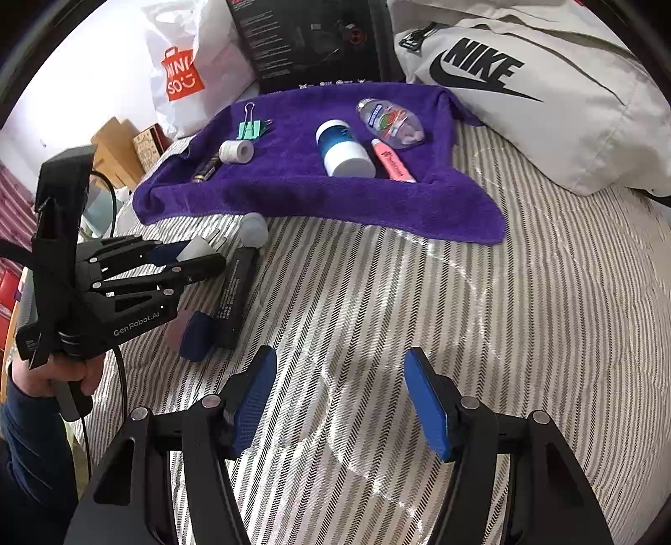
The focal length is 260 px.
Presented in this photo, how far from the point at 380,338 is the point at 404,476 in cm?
8.3

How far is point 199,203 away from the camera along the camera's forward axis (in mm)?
222

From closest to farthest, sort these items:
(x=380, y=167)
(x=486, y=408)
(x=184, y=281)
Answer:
1. (x=486, y=408)
2. (x=184, y=281)
3. (x=380, y=167)

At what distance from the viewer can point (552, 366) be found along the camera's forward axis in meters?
0.114

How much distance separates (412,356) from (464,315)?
6.0 cm

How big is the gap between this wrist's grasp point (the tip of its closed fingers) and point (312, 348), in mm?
30

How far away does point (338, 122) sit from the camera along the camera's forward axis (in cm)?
20.3

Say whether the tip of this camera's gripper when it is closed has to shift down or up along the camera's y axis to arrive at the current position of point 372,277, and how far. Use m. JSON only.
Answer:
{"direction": "up", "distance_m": 0.042}

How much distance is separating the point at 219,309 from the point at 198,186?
12.7 centimetres

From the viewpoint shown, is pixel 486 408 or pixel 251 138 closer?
pixel 486 408

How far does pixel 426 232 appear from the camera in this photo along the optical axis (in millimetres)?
169

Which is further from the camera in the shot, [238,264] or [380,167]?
[380,167]

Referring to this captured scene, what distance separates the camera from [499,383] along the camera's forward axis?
12.0cm

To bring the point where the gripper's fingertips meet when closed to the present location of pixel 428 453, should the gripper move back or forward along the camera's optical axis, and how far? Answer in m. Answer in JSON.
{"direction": "back", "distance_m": 0.018}

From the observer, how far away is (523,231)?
16.0cm

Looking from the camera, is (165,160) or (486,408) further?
(165,160)

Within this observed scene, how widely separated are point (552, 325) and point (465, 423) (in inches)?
4.63

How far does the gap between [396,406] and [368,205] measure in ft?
0.426

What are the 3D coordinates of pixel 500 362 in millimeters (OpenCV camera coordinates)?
(93, 45, 125)

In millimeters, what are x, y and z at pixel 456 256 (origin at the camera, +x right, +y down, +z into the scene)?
(78, -19, 161)

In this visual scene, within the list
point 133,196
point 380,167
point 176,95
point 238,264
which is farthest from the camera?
point 176,95

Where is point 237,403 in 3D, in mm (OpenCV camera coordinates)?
(-34, 39, 74)

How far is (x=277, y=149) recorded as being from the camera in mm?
260

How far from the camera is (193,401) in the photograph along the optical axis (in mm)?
148

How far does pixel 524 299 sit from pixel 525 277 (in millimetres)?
17

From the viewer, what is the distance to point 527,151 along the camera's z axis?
18.0 centimetres

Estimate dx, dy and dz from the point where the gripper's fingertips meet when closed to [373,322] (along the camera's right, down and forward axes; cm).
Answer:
(1.9, -1.4, 2.5)
